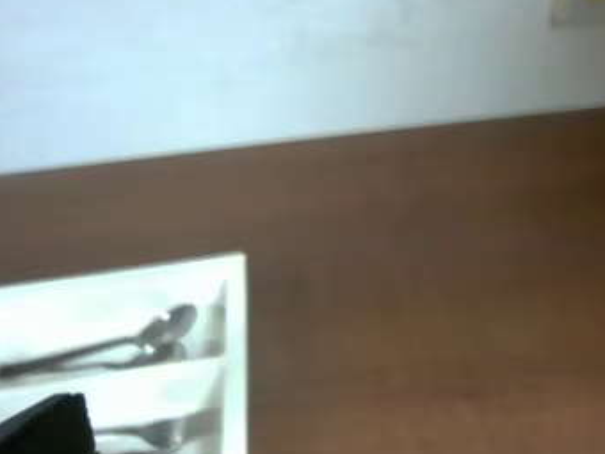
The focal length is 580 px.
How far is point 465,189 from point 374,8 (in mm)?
245

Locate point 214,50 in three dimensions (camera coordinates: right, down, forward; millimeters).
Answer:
(-106, -215, 713)

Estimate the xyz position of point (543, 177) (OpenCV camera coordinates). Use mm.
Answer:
(299, -62, 687)

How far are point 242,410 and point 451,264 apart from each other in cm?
27.0

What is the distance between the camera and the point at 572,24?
705 mm

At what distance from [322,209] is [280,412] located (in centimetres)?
26.3

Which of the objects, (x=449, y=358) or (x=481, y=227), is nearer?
(x=449, y=358)

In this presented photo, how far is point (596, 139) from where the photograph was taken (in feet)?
2.395

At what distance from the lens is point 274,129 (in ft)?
2.582

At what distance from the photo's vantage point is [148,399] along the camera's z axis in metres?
0.507

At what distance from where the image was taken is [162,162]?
0.794m

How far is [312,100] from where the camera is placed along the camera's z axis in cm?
76.1

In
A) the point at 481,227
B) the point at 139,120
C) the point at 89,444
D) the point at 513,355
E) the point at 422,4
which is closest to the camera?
the point at 89,444

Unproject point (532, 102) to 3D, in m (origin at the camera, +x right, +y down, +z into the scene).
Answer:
(0.324, -0.175, 0.777)

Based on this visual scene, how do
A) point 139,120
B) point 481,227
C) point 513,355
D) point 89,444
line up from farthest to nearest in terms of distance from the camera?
point 139,120
point 481,227
point 513,355
point 89,444

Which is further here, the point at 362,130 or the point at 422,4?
the point at 362,130

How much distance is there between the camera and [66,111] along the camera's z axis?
2.484 ft

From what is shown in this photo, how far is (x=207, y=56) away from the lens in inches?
28.19

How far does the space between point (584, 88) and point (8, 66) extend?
0.744 metres

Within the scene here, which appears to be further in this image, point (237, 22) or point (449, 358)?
point (237, 22)

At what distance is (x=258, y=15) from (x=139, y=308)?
0.362m

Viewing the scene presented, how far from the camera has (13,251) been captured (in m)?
0.696

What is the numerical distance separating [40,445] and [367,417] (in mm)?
431
